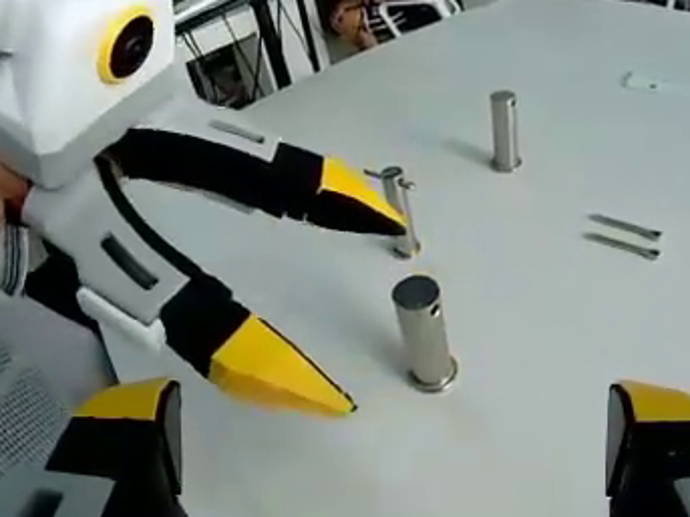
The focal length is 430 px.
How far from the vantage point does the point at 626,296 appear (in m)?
0.206

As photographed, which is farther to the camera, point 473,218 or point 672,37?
point 672,37

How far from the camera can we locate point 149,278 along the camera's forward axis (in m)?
0.127

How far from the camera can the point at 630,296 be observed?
0.205 meters

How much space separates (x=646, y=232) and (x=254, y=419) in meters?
0.269

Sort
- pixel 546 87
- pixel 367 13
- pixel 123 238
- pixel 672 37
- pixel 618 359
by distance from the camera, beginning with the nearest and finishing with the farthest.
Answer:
pixel 123 238 → pixel 618 359 → pixel 546 87 → pixel 672 37 → pixel 367 13

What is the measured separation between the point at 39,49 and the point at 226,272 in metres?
0.235

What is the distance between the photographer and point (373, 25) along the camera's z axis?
1.866 metres

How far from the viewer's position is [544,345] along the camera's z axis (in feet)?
0.667

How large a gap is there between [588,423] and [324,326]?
0.156 metres

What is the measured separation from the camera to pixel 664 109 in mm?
337

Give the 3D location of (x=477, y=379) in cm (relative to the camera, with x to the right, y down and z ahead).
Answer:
(6.5, 6.2, 20.1)

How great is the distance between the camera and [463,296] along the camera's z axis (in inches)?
9.55

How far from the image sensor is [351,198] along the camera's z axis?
0.591 ft

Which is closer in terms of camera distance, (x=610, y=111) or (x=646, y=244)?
(x=646, y=244)

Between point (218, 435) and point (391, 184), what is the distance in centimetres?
17.3

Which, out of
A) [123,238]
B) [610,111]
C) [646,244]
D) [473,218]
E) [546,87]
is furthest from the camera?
[546,87]

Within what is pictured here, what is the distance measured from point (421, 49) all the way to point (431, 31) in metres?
0.130

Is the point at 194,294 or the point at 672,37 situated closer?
the point at 194,294

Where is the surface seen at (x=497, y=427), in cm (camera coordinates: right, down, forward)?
(6.9, 8.1, 17.9)

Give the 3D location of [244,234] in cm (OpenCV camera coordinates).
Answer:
(-8.3, -1.9, 34.4)

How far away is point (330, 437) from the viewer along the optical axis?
0.198 m

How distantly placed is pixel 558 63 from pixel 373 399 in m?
0.509
